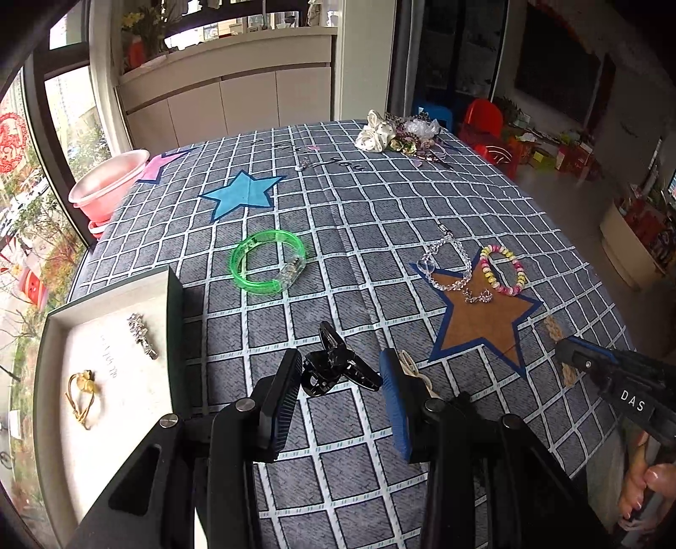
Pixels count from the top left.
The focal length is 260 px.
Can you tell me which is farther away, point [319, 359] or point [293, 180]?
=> Point [293, 180]
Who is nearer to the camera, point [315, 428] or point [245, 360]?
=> Point [315, 428]
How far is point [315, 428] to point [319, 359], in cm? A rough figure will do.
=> 8 centimeters
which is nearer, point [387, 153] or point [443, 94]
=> Point [387, 153]
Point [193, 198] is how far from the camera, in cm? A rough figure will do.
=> 33 centimeters
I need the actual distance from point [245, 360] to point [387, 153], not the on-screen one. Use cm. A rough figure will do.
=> 42 centimeters
